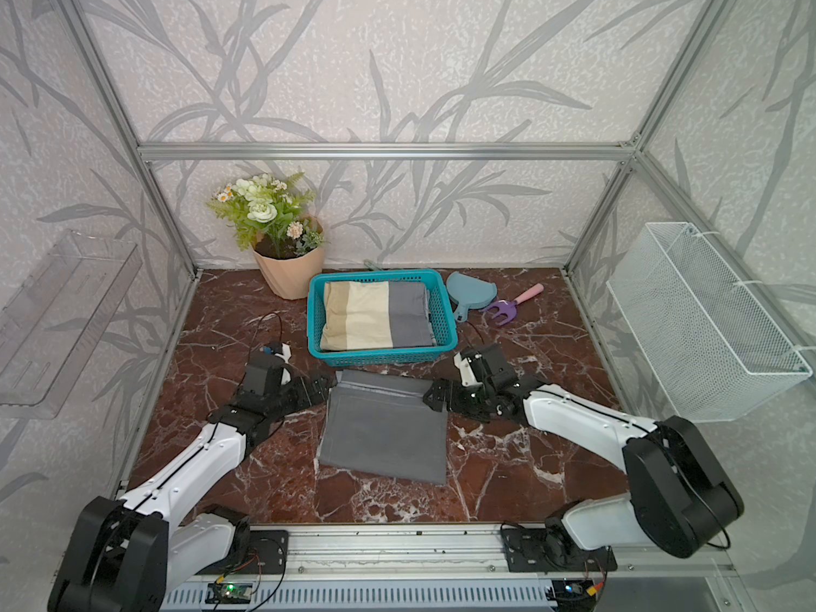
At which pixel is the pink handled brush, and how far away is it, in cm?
(537, 289), 116.6 cm
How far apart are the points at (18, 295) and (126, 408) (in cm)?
39.6
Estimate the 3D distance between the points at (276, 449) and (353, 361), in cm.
26.5
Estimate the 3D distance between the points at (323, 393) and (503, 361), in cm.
34.3
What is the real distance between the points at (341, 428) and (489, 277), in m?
0.643
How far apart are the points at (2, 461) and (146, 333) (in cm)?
43.8
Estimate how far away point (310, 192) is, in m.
1.081
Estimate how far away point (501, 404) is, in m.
0.662
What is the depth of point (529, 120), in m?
0.936
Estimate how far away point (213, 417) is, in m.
0.613
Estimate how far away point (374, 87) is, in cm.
87.3
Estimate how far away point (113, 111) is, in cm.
86.6
